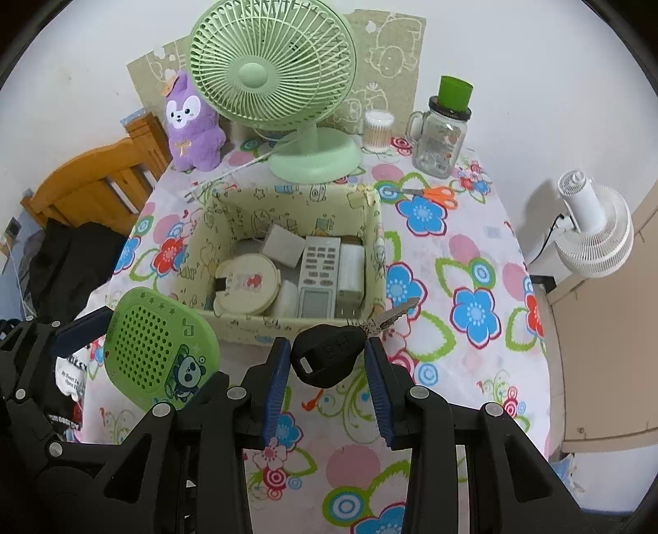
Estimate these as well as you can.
camera range to the green case at x=161, y=349: 121 millimeters
extra depth of point x=394, y=268 over point x=325, y=195: 59 millimeters
how much farther point x=405, y=118 is than the key at x=326, y=355: 316 millimeters
